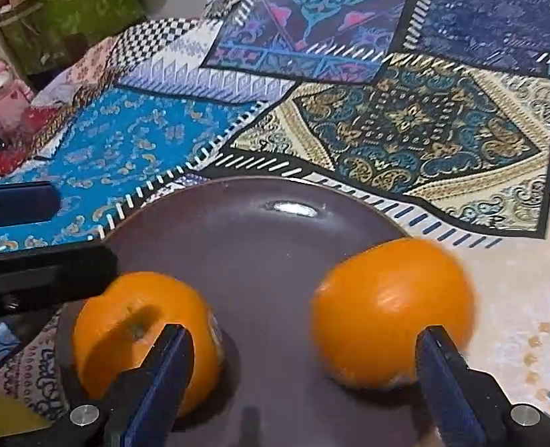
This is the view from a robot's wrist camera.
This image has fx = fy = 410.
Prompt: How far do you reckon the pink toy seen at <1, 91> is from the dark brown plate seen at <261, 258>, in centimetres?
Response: Best guess: 89.1 cm.

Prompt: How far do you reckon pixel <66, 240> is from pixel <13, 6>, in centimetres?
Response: Best guess: 140.6 cm.

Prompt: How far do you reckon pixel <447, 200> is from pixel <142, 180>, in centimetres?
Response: Best guess: 21.5 cm.

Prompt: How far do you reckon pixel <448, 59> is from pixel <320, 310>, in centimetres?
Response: Best guess: 29.7 cm.

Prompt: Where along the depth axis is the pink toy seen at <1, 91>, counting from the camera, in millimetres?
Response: I'd estimate 769 mm.

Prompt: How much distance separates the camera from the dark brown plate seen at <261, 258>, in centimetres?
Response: Around 23.0 cm.

